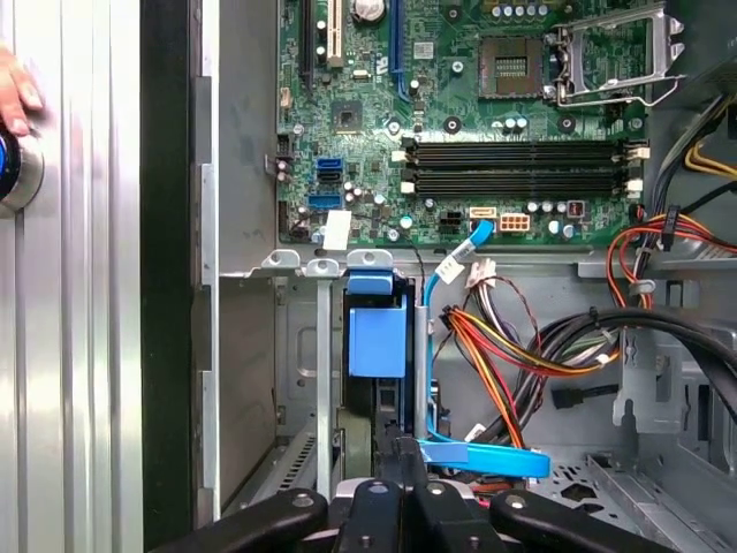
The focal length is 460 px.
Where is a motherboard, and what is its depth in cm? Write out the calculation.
Position in the image: (431, 121)
Edges: (278, 123), (645, 123)
Apparent size = 645 - 278 = 367 px
Real size: about 24.4 cm
Depth = focal length * real size / apparent size = 460 * 24.4 / 367 = 30.6 cm
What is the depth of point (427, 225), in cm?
30.8
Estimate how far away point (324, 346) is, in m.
0.18
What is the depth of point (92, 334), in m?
0.35
